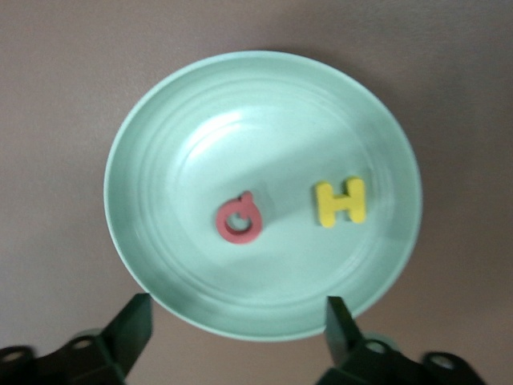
left or right: which way does the round red letter at (238, 219) go to reach the green plate at (144, 241)?
a. right b. left
Answer: b. left
Looking at the gripper camera image, is the green plate at (144, 241) wider than 30 centimeters?
a. No b. Yes
Answer: a. No
